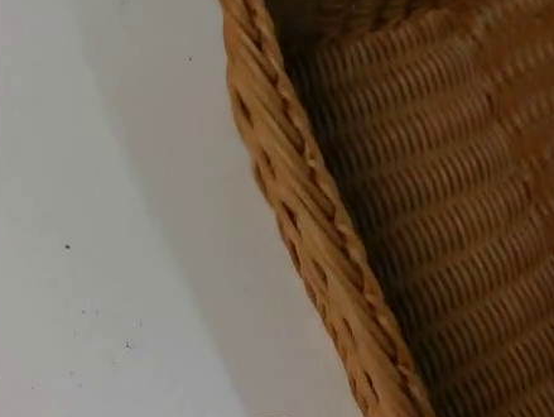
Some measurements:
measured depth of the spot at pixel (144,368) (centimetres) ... 28.5
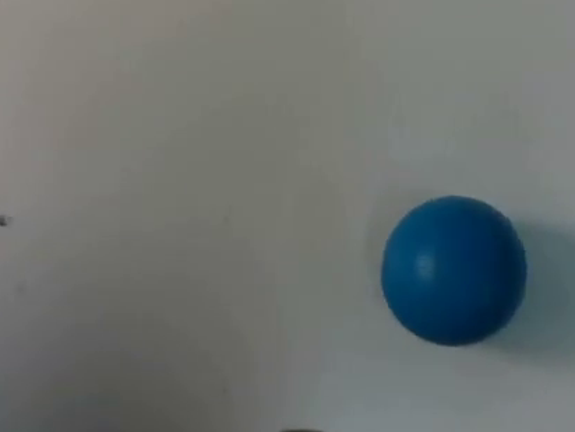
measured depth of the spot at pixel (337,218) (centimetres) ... 28.0
